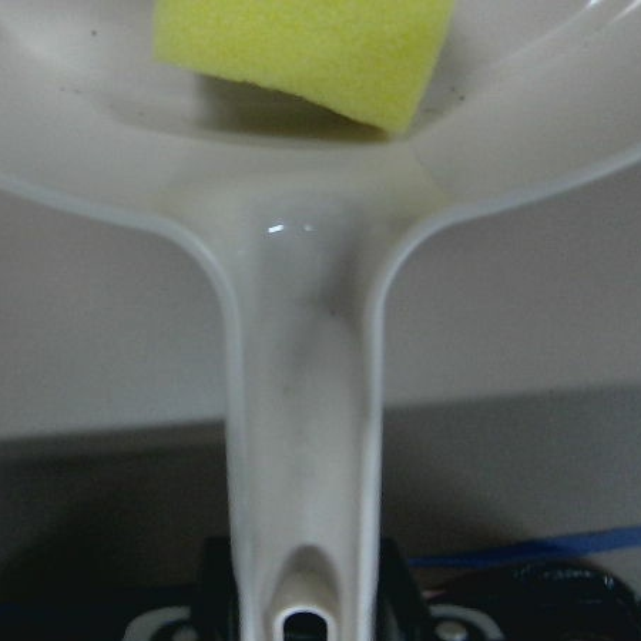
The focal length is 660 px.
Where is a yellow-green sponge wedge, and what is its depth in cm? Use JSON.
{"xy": [358, 57], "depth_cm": 15.8}
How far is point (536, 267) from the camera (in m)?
0.233
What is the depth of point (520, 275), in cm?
23.5
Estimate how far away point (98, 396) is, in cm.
25.8
